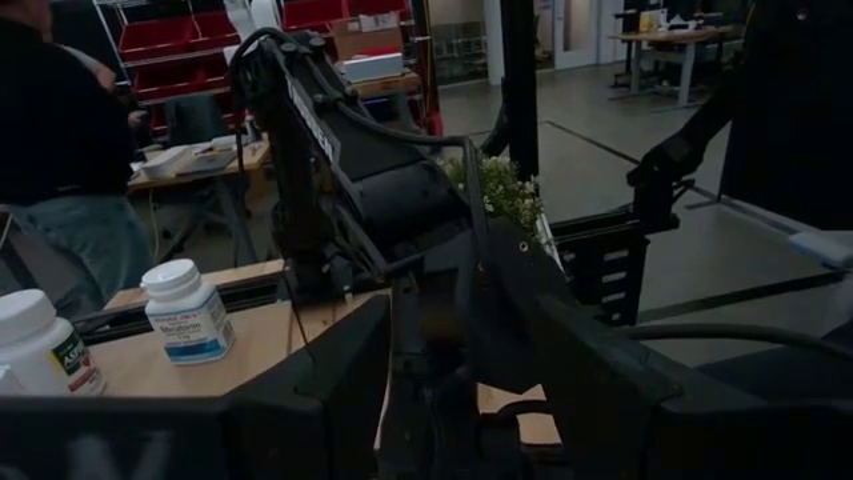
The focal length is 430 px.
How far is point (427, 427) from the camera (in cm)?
21.6
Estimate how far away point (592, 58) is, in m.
6.075
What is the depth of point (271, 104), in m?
0.420
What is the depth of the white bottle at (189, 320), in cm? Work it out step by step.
True size ≈ 9.0 cm
Endpoints: (166, 263), (205, 361)
Size in pixels = √((205 - 166)² + (361 - 263)²) = 105 px
Distance from the camera = focal length × true size / size in pixels = 430 × 9.0 / 105 = 36.9 cm
